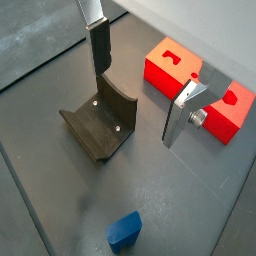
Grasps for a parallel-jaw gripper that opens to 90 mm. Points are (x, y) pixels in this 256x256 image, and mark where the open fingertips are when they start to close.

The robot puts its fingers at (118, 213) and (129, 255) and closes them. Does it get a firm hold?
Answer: Yes

